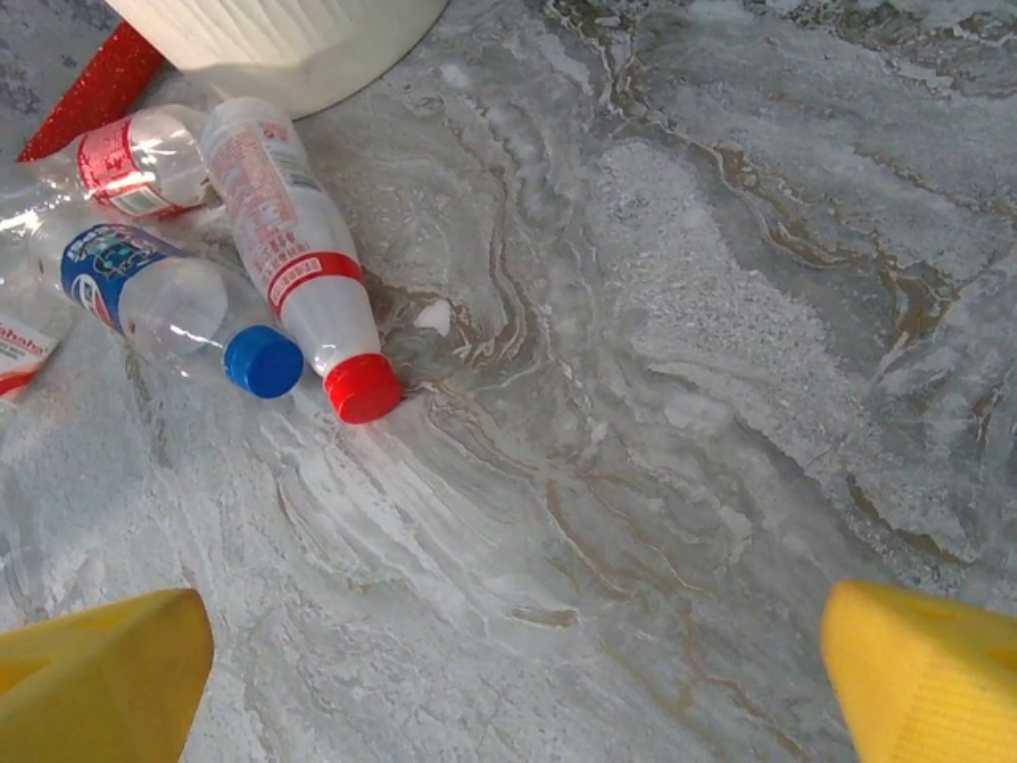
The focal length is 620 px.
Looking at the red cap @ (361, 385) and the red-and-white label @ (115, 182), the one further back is the red-and-white label.
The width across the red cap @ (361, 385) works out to 29 millimeters.
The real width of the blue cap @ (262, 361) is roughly 35 millimeters.
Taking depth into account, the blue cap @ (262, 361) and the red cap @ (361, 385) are 48 millimeters apart.
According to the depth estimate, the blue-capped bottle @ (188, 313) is 301 millimeters from the camera.
